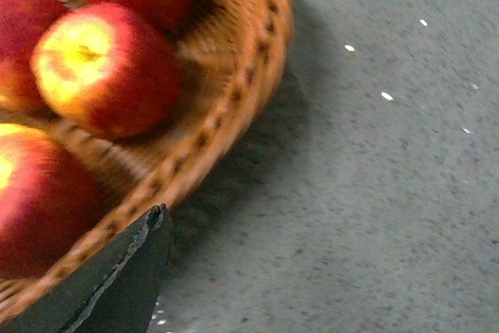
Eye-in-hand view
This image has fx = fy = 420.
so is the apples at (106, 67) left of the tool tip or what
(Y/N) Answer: Y
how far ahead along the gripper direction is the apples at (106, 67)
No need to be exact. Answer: 5in
